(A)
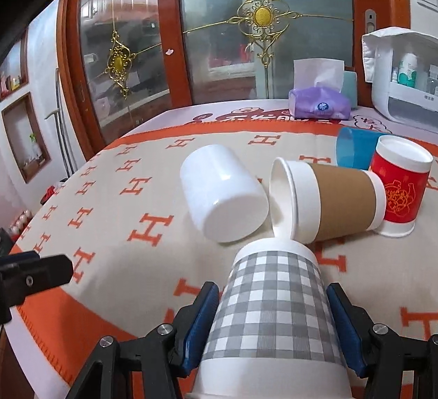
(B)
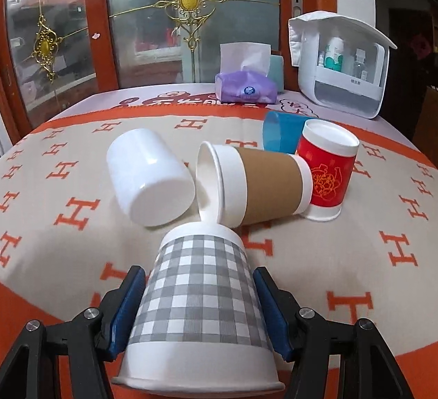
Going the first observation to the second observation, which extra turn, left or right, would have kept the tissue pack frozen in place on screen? left
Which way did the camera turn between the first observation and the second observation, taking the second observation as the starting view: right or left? left
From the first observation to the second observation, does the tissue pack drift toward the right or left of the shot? left
